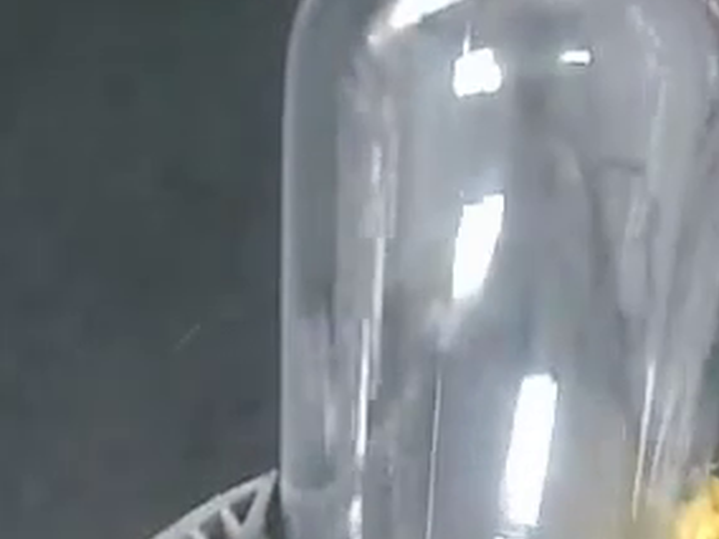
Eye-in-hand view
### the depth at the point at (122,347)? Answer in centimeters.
About 21.0 cm

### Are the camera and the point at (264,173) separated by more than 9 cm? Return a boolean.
True

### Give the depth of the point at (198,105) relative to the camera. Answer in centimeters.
About 19.6 cm

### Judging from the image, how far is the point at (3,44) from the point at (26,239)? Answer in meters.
About 0.033 m

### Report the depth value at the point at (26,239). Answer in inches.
About 8.1 in

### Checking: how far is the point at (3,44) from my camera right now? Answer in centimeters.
About 19.7 cm

